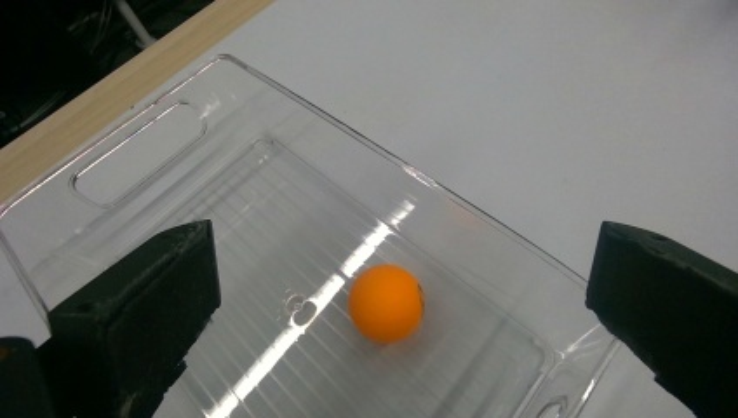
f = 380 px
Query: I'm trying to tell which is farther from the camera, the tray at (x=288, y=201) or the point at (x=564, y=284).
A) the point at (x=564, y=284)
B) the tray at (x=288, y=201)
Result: B
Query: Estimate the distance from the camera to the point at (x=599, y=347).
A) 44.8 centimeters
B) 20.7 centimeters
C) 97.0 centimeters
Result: B
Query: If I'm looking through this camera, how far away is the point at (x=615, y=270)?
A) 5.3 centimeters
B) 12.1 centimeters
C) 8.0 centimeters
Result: C
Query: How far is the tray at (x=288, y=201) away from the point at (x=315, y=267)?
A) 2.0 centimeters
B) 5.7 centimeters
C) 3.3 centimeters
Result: B
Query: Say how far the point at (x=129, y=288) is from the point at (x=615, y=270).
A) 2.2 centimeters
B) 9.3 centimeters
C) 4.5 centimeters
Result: B
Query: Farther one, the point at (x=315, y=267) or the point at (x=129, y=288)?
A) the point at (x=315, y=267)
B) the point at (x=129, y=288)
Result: A
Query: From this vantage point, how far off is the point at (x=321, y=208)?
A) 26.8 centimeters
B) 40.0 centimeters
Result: A
